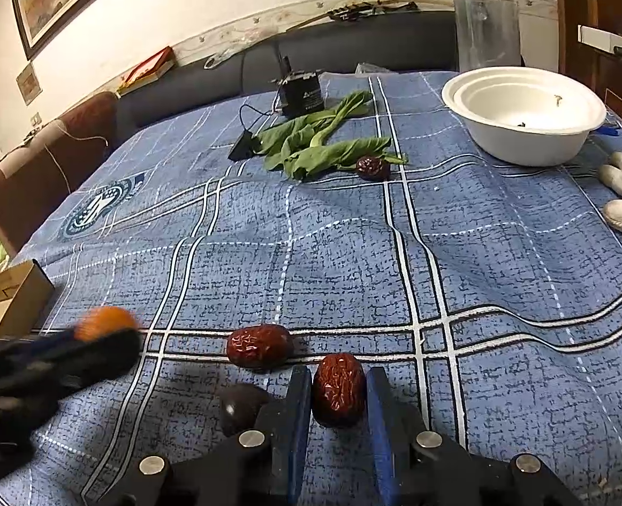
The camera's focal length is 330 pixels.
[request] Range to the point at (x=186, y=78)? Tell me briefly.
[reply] About 1.226 metres.
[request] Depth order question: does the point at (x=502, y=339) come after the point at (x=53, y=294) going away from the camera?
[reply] No
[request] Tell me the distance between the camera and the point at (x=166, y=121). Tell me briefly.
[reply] That's 0.604 metres.
